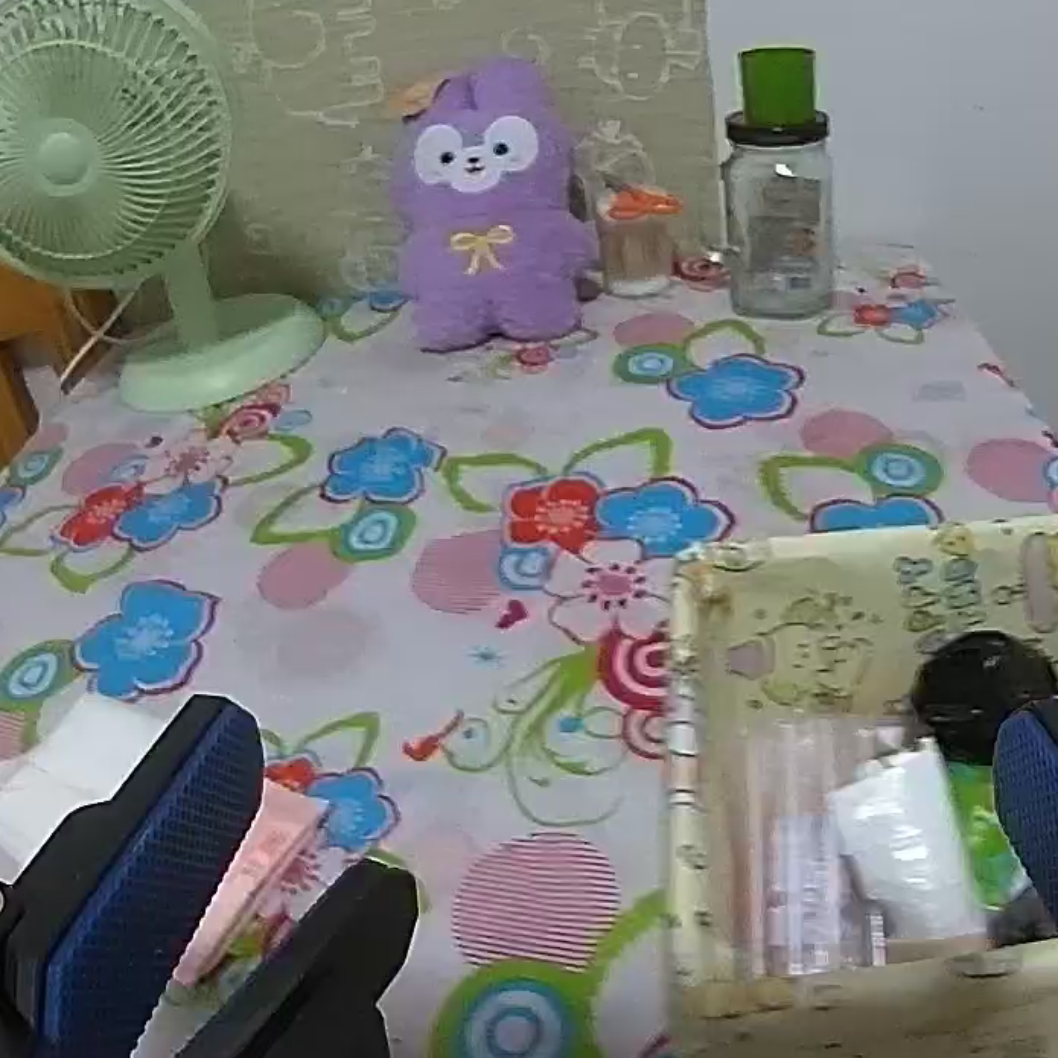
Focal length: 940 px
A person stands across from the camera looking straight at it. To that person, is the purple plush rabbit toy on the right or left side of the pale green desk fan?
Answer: left
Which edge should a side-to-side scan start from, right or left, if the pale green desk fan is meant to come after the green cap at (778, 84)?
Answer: right
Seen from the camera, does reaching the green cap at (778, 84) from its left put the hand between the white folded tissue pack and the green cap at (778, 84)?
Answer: yes
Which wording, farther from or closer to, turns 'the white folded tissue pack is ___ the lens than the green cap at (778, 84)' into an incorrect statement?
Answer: farther from
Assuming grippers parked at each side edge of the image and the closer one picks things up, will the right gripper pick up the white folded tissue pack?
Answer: no
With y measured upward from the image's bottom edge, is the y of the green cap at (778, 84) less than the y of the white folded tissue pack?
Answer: no
